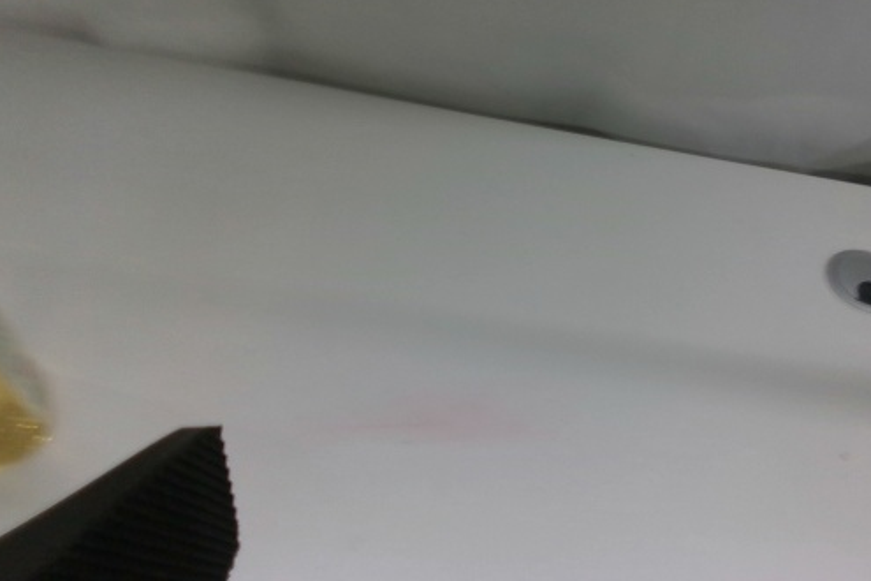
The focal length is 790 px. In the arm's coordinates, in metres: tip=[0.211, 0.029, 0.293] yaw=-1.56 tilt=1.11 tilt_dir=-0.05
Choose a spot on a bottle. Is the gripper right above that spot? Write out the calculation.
Bottle: at (25, 419)
Where the gripper would land: below the picture
Error right in the picture ≈ -0.239 m
Error up in the picture ≈ 0.168 m
Picture right, in the arm's axes = (cos(yaw), sin(yaw)) = (cos(-1.56), sin(-1.56)) = (0.011, -1.000)
Picture up, in the arm's axes = (-sin(yaw), cos(yaw)) = (1.000, 0.011)
Move = error right * picture right + error up * picture up = -0.239 * (0.011, -1.000) + 0.168 * (1.000, 0.011) = (0.165, 0.241) m
Goal = tip + move = (0.211, 0.029) + (0.165, 0.241) = (0.376, 0.270) m
Length of the move = sqrt(0.165^2 + 0.241^2) = 0.292 m
Lined up (within 0.02 m)? 0.292 >= 0.02, so no
